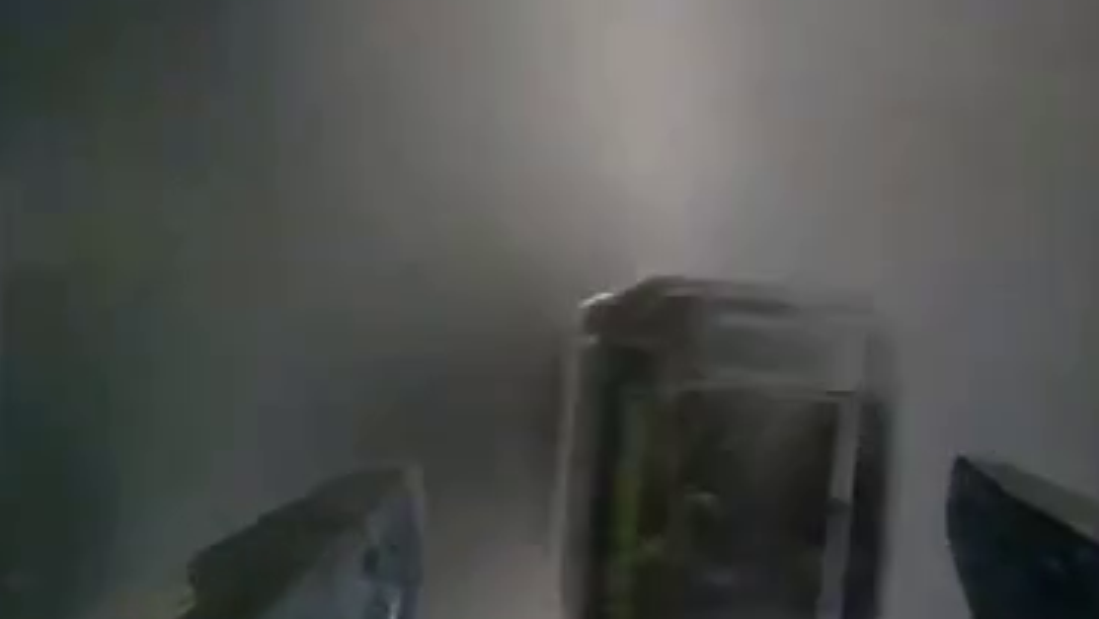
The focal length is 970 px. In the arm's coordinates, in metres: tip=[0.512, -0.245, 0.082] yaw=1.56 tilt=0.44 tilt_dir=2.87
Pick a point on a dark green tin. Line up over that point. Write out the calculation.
Dark green tin: at (721, 540)
Where the gripper would land: (689, 486)
Offset right in the image ~ 0.002 m
Offset up in the image ~ -0.006 m
Image right, in the arm's axes = (cos(yaw), sin(yaw)) = (cos(1.56), sin(1.56)) = (0.011, 1.000)
Image up, in the arm's axes = (-sin(yaw), cos(yaw)) = (-1.000, 0.011)
Move = offset right * image right + offset up * image up = 0.002 * (0.011, 1.000) + (-0.006) * (-1.000, 0.011) = (0.006, 0.002) m
Target = tip + move = (0.512, -0.245) + (0.006, 0.002) = (0.518, -0.243) m
Distance to move = sqrt(0.006**2 + 0.002**2) = 0.006 m
Already lined up (within 0.02 m)? 0.006 < 0.02, so yes
